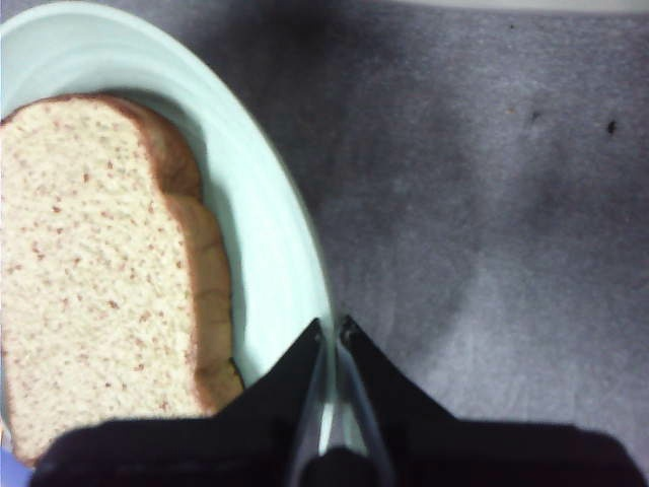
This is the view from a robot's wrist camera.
From the camera, how far is the bread at pixel (x=85, y=274)? -> Looks like 18.1 centimetres.
From the camera, how far is pixel (x=169, y=117)? -> Looks like 17.3 centimetres.
From the camera, how far is pixel (x=399, y=182)? -> Looks like 18.6 centimetres.
From the camera, how far is pixel (x=595, y=168)? -> Looks like 15.7 centimetres.
